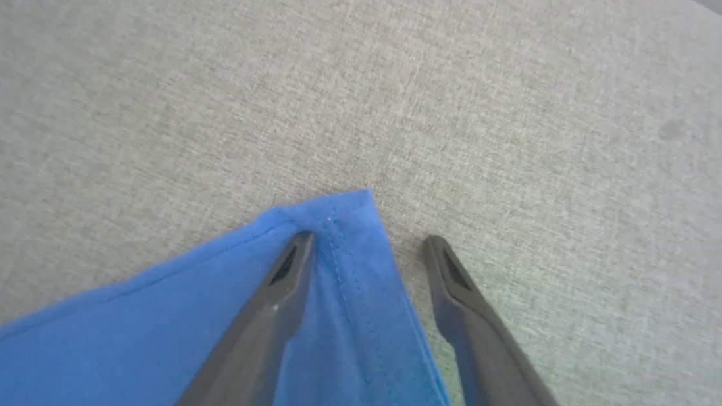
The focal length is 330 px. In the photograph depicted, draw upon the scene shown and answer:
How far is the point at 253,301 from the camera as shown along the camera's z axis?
72 millimetres

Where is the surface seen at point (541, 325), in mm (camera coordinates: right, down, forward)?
(53, 36, 93)

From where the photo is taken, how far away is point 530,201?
0.099 m

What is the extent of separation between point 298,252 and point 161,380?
4.7 centimetres

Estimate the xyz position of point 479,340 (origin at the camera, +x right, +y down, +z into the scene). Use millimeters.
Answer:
(25, 29, 67)

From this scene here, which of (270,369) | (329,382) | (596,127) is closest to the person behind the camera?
(270,369)

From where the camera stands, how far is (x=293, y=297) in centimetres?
7.5

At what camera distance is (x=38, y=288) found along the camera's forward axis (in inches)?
3.15

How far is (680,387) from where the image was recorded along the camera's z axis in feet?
0.314

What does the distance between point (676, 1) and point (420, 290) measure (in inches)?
6.22

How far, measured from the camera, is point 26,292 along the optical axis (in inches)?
3.13

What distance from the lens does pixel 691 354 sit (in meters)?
0.098

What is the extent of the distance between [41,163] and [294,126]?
70 mm

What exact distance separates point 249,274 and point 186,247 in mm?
18

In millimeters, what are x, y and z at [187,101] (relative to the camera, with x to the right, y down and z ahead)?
(-49, -29, 92)

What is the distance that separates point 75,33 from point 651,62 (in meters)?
0.192

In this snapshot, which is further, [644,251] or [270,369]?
[644,251]

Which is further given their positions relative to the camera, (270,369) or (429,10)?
(429,10)

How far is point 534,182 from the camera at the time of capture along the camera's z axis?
0.330ft

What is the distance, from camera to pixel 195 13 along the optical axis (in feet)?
0.318

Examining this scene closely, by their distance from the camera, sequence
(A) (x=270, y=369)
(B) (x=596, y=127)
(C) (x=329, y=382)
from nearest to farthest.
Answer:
(A) (x=270, y=369) < (C) (x=329, y=382) < (B) (x=596, y=127)

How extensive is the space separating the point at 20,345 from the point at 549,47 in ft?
0.585
